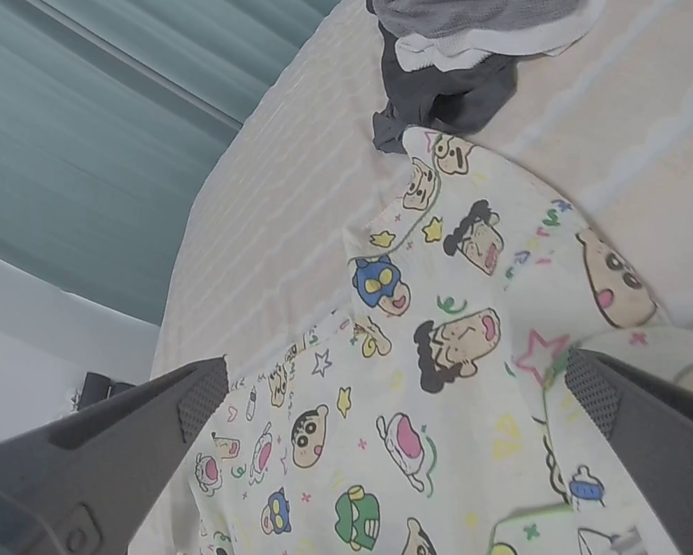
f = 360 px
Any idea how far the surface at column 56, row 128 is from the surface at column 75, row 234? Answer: Roughly 61.9 cm in a straight line.
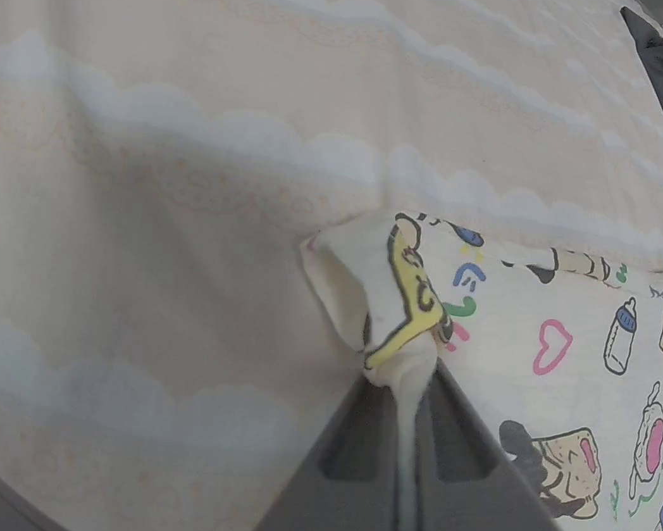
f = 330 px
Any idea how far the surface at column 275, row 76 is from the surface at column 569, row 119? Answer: Roughly 17.6 cm in a straight line.
